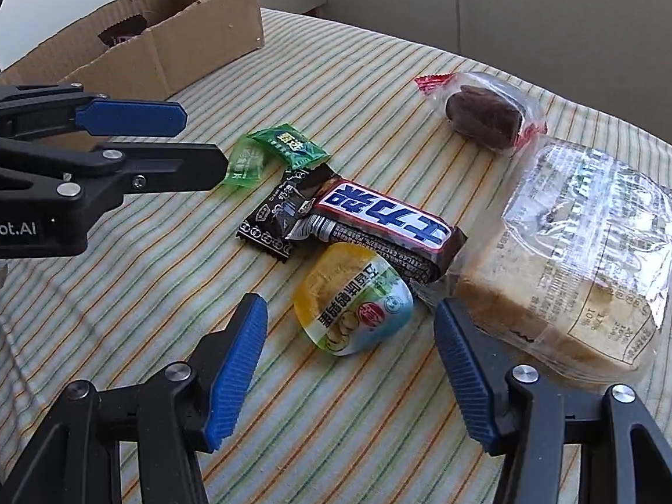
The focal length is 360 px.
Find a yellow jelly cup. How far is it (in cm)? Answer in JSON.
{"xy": [354, 306], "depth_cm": 12.3}
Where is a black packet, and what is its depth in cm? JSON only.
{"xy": [281, 211], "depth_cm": 15.7}
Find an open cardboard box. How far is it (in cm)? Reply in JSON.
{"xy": [170, 25], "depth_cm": 19.9}
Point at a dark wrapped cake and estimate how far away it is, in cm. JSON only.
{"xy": [484, 113], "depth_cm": 17.8}
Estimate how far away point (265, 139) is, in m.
0.189
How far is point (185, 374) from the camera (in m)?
0.072
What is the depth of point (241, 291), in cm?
14.5
